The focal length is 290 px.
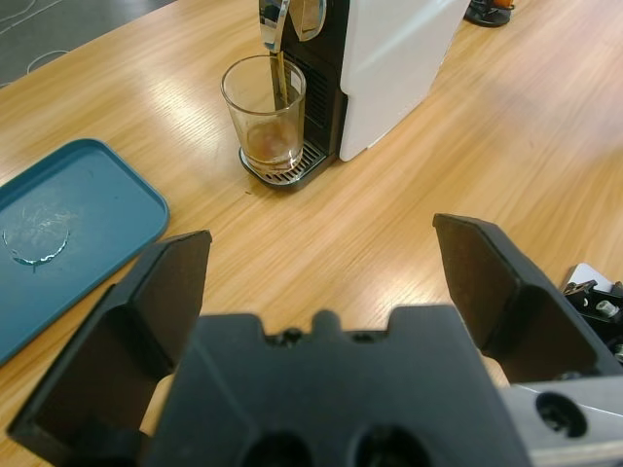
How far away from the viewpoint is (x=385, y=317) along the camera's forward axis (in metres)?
0.288

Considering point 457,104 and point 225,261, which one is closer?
point 225,261

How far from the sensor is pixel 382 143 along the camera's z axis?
0.375 meters

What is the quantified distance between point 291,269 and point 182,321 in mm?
208

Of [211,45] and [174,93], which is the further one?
[211,45]

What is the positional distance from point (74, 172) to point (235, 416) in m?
0.405

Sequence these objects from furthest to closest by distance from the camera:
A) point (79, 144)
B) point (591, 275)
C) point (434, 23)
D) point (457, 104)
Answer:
point (457, 104) → point (79, 144) → point (591, 275) → point (434, 23)

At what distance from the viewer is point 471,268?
9.3 centimetres

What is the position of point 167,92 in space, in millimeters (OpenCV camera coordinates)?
(-201, -213, 385)

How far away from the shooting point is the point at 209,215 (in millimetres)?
319

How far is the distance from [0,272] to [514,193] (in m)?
0.572

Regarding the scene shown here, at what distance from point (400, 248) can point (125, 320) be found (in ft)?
0.929

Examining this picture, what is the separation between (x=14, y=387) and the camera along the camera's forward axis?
0.791ft

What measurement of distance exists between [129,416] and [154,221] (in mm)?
280

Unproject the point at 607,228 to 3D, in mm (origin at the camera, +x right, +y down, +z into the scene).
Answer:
(354, -30, 345)

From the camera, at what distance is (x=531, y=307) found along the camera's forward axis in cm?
7.3

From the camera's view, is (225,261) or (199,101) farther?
(199,101)

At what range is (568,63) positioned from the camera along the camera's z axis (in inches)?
18.42

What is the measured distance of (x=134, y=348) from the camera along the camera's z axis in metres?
0.077

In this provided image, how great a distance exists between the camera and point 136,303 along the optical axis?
2.87 inches

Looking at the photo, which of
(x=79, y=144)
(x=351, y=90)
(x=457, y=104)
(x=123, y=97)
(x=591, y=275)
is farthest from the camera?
(x=457, y=104)

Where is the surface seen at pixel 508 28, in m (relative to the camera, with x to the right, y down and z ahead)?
(0.334, -0.392, 0.495)

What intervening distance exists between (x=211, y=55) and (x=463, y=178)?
392 mm
